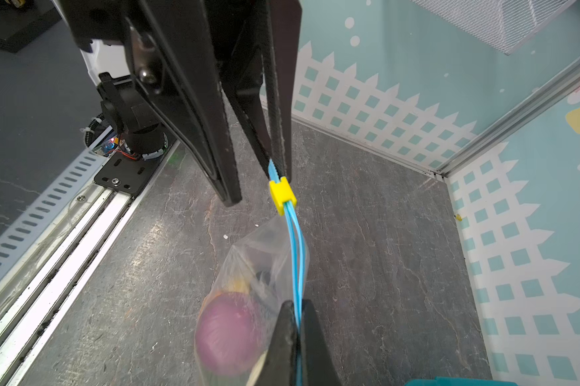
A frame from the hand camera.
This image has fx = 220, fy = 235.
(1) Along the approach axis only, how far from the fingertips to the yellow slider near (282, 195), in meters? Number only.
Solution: 0.034
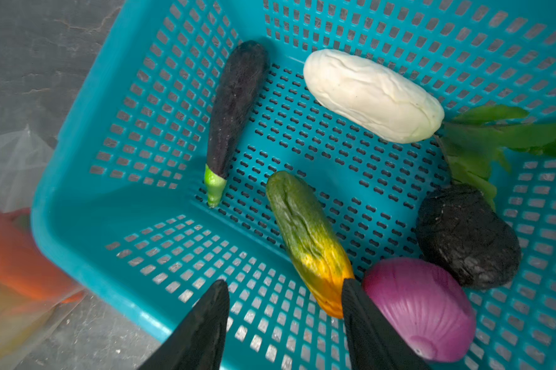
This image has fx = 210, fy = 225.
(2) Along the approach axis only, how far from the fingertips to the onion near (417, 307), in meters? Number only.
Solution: 0.025
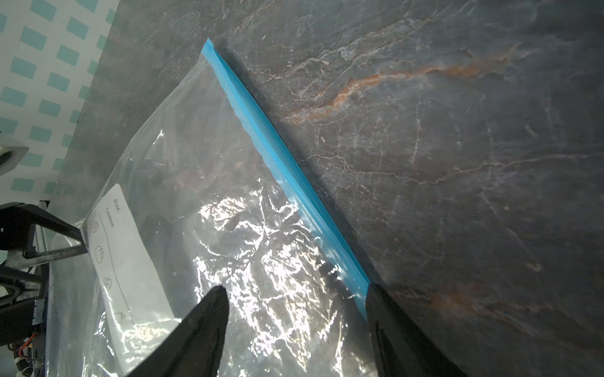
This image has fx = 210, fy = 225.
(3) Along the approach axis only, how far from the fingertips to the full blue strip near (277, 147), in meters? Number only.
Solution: 0.079
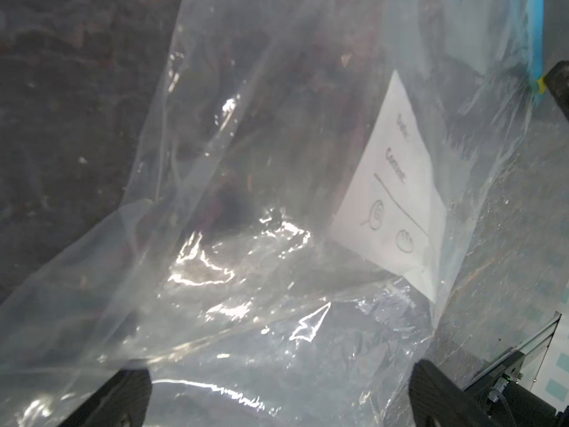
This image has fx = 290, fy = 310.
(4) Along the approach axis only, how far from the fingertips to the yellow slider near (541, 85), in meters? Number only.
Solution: 0.192
